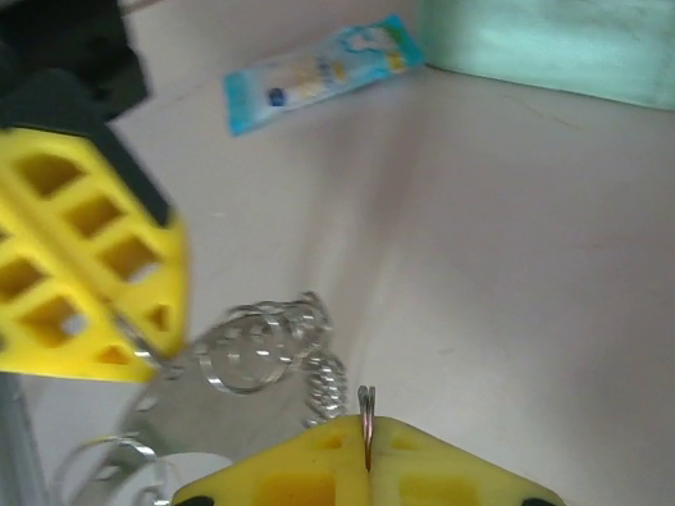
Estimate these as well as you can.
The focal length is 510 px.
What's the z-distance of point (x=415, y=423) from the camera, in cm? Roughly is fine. 26 cm
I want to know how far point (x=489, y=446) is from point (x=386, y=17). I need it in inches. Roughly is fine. 16 in
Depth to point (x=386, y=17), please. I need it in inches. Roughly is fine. 20 in
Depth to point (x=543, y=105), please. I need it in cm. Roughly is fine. 39 cm
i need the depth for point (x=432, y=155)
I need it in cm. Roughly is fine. 38 cm
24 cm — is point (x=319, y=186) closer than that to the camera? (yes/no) no
